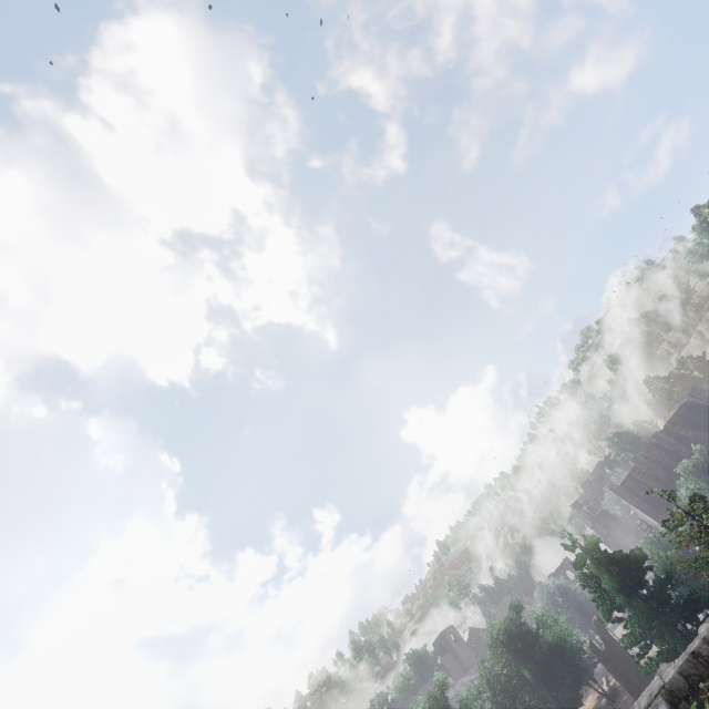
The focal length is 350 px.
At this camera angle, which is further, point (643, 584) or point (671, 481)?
point (671, 481)

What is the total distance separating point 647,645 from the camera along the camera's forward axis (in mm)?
20578

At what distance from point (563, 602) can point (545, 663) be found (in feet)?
103

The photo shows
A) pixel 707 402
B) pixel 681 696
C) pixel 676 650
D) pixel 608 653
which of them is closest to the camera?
pixel 681 696

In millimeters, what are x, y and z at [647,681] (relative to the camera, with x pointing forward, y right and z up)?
(33875, 28000, -31281)

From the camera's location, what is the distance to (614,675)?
35.3 m

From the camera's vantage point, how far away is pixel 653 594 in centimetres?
2061

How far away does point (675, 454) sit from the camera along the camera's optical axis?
47.9 m

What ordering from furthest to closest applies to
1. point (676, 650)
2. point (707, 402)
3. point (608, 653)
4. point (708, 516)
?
point (707, 402)
point (608, 653)
point (676, 650)
point (708, 516)

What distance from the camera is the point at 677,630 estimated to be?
19.5 metres

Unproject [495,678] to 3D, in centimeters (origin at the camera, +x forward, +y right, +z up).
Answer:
(3350, 1335, -3062)

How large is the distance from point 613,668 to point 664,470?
25649mm

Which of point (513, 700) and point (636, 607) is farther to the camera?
point (513, 700)

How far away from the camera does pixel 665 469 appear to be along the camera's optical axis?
157 feet

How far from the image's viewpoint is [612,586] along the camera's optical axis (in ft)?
72.3

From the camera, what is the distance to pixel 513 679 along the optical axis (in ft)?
108

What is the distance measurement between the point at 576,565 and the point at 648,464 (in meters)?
36.0

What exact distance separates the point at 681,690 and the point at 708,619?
1861 mm

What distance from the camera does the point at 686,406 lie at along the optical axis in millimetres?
56562

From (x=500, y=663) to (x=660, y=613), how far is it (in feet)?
67.2

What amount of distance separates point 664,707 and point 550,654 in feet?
112

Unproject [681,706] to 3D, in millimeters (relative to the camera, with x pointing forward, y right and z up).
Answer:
(8328, 7691, -8263)

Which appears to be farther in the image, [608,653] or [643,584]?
[608,653]
